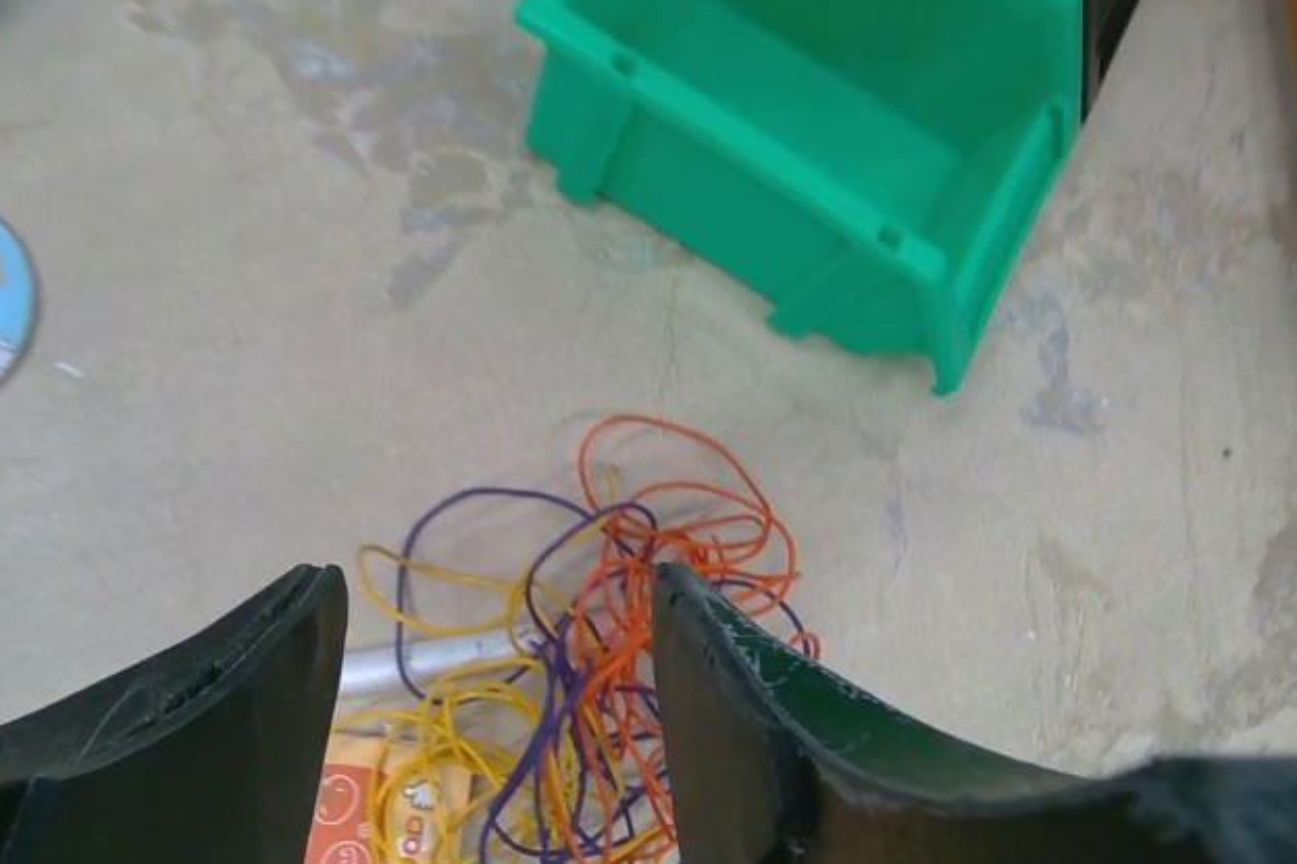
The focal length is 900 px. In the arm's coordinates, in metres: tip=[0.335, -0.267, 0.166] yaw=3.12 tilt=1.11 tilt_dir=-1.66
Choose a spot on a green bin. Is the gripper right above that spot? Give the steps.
Green bin: pixel (806, 96)
Where the gripper would land: (455, 632)
Gap right in the image ~ 0.130 m
Gap up in the image ~ 0.204 m
Image right, in the arm's axes = (cos(yaw), sin(yaw)) = (cos(3.12), sin(3.12)) = (-1.000, 0.022)
Image up, in the arm's axes = (-sin(yaw), cos(yaw)) = (-0.022, -1.000)
Move = gap right * image right + gap up * image up = 0.130 * (-1.000, 0.022) + 0.204 * (-0.022, -1.000) = (-0.134, -0.201) m
New position = tip + move = (0.335, -0.267) + (-0.134, -0.201) = (0.201, -0.468) m
Length of the move = sqrt((-0.134)**2 + (-0.201)**2) = 0.242 m
Lined up (within 0.02 m)? 0.242 >= 0.02, so no
